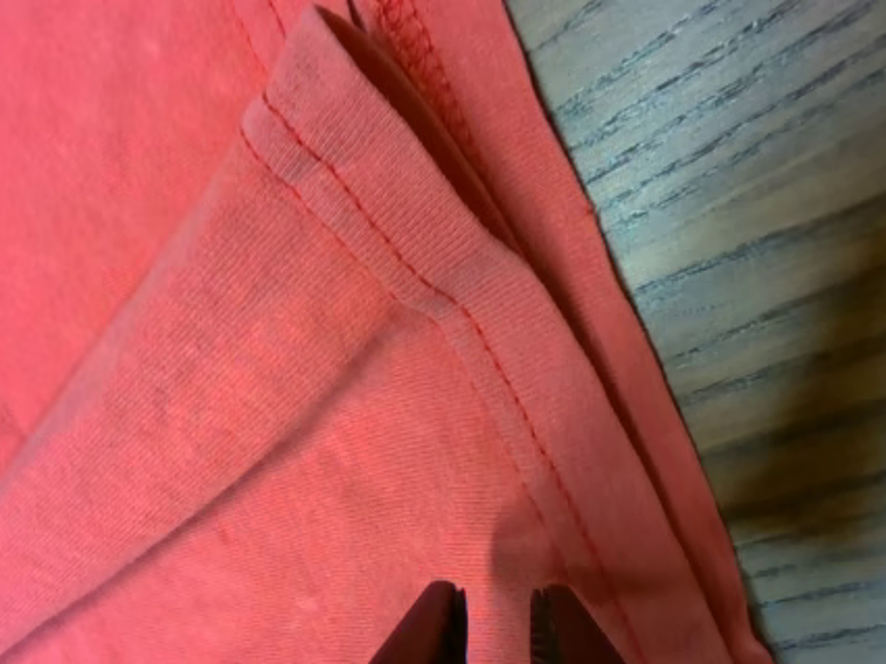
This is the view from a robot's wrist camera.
Compute the left/right, up/down and forward/back components of the move to the fabric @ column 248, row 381, in the hand frame. [centimeters]
Answer: Estimate: 4.1 cm to the left, 2.3 cm up and 3.0 cm forward.
